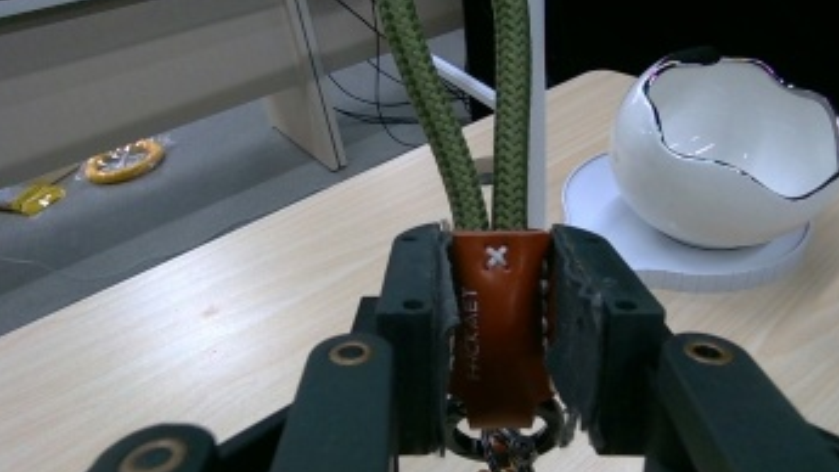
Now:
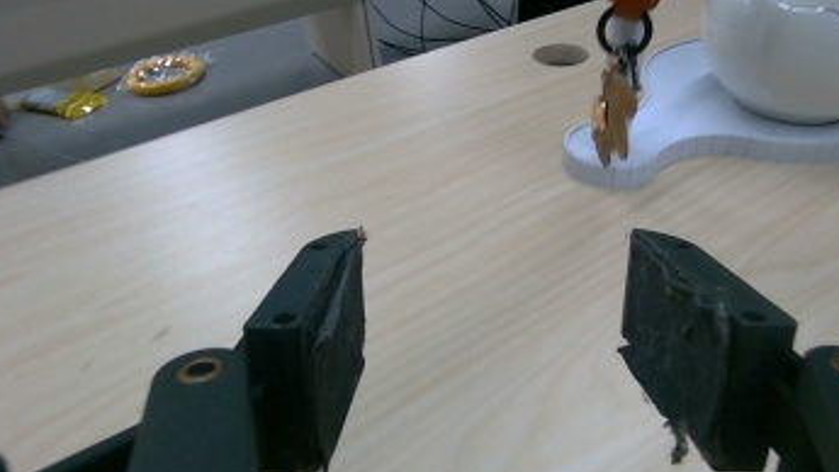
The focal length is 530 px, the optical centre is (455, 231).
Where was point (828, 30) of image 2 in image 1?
[717, 178]
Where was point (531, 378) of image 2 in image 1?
out of view
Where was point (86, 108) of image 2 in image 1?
[43, 201]
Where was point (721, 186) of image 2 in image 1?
hidden
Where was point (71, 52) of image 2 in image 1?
[21, 156]
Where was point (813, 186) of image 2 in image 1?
[731, 319]
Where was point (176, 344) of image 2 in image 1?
out of view
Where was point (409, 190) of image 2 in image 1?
hidden
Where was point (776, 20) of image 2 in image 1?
[671, 167]
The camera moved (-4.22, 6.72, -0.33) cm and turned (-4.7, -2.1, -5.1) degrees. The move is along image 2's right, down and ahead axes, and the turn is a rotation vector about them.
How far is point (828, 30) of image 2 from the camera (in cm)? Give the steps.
In image 1: (717, 178)
Lens distortion: small
Without the rotation = (717, 178) rotated by (4.7, 2.1, 5.1) degrees = (750, 157)
Shift in y = 157 - 30 = 127 px
Pixels from centre = 157 - 231 = -74 px
Depth = (focal length * move down - pixels from centre * move ahead) / shift = (530 * 6.72 - (-74) * (-0.33)) / 127 = (3561.6 - 24.42) / 127 = 3537.18 / 127 = 27.9 cm
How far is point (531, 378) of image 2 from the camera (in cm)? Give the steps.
In image 1: out of view, so can't triangulate
Depth ≈ 22.7 cm
